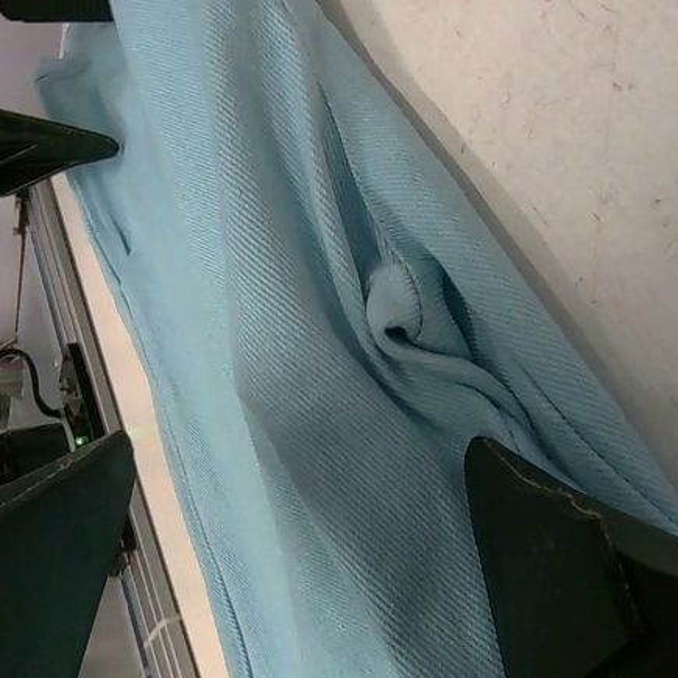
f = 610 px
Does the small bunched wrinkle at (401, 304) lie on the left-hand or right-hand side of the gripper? Right
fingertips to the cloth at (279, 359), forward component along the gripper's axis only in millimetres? About 25 mm
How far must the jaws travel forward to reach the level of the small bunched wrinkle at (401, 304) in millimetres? About 29 mm
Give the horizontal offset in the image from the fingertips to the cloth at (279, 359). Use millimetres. 6 mm to the left
